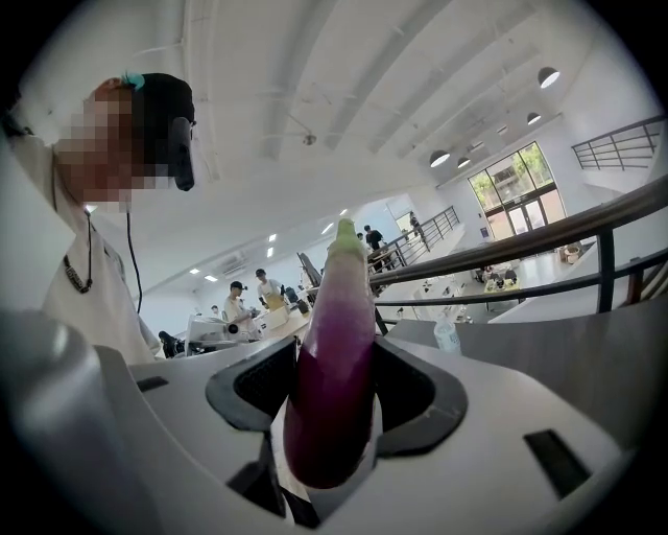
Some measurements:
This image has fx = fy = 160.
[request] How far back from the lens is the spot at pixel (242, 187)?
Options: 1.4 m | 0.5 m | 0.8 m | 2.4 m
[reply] 2.4 m
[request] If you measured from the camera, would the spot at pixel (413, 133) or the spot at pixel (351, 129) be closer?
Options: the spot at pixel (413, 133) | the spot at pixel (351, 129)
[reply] the spot at pixel (351, 129)
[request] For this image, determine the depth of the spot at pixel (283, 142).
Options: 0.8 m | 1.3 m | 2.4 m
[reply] 2.4 m
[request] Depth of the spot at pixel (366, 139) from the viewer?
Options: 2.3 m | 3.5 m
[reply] 3.5 m
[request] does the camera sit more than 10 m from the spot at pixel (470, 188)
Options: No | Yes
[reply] No
